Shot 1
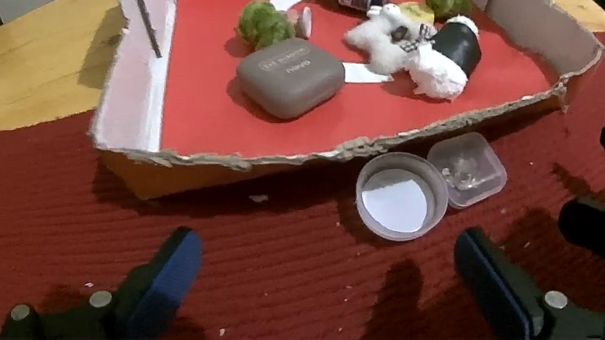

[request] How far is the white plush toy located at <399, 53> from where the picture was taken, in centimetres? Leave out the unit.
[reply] 19.0
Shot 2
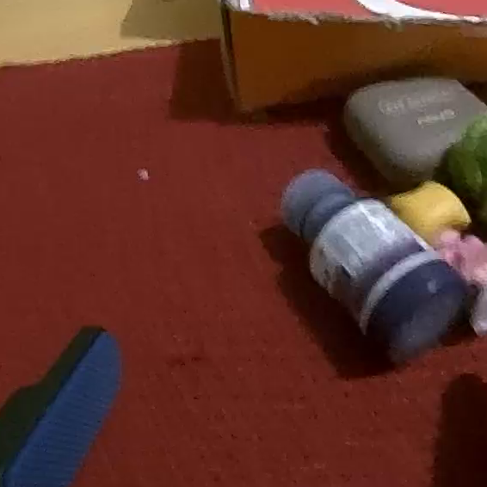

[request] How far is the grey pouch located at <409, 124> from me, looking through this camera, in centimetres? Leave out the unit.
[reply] 17.6
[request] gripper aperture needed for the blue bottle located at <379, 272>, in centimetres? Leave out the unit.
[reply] 2.7
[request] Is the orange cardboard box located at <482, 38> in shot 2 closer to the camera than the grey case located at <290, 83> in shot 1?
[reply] No
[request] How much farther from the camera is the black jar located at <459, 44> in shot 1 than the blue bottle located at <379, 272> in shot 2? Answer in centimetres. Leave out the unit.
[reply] 5.6
